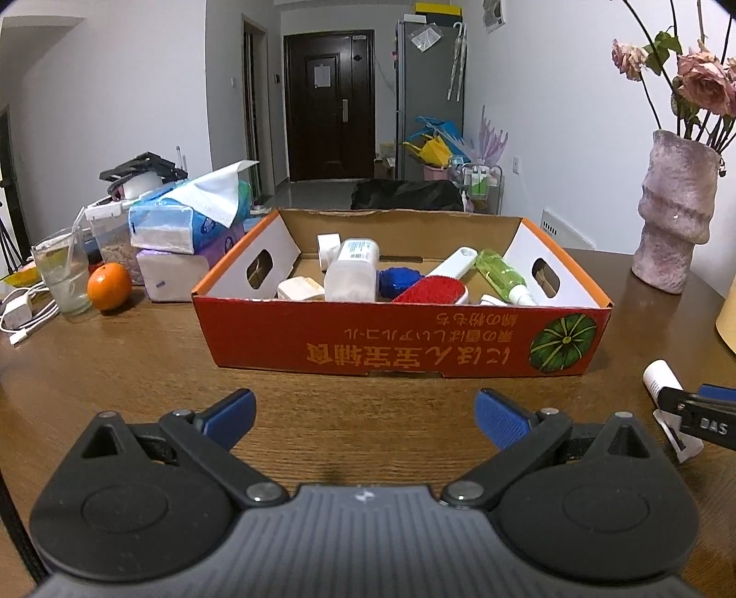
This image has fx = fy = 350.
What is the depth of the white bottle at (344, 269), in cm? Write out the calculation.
Real size ≈ 4.1 cm
Edges: (328, 268), (376, 272)
Apparent size = √((376 - 328)² + (272 - 268)²) = 48 px
Distance from the camera = focal length · real size / apparent size = 350 · 4.1 / 48 = 29.9 cm
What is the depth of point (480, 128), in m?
2.094
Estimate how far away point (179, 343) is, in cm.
30.8
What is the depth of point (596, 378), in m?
0.257
